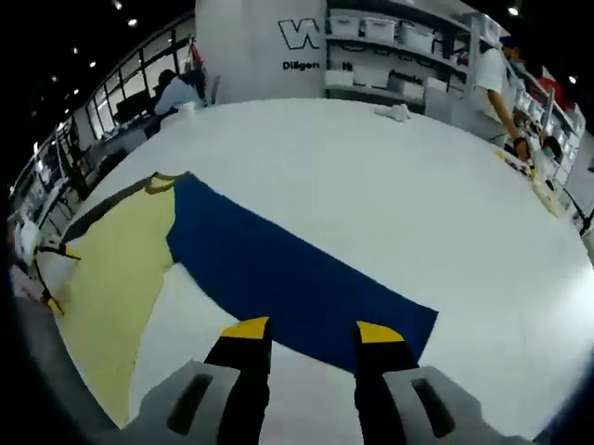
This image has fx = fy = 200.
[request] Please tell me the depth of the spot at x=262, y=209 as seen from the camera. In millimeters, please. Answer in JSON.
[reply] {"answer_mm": 266}
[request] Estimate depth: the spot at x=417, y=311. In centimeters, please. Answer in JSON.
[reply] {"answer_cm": 16.4}
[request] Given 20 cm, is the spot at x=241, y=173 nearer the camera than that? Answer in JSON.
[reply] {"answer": false}
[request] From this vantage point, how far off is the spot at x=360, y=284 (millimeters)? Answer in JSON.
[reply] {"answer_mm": 189}
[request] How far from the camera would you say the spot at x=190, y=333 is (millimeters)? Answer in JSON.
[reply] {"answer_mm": 151}
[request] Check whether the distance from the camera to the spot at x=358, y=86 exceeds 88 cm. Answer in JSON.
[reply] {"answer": true}
